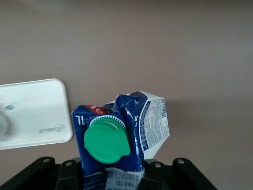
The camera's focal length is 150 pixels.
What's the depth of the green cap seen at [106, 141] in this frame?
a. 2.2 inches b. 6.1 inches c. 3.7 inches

c. 3.7 inches

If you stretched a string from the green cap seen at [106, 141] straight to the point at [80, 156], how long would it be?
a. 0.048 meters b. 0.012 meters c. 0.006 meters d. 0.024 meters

d. 0.024 meters

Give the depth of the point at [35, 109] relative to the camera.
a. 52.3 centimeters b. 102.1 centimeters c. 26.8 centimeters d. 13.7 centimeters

a. 52.3 centimeters

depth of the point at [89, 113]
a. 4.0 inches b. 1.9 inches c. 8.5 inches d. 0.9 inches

a. 4.0 inches

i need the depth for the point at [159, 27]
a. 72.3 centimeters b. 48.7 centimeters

b. 48.7 centimeters

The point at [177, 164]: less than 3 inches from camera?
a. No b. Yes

a. No

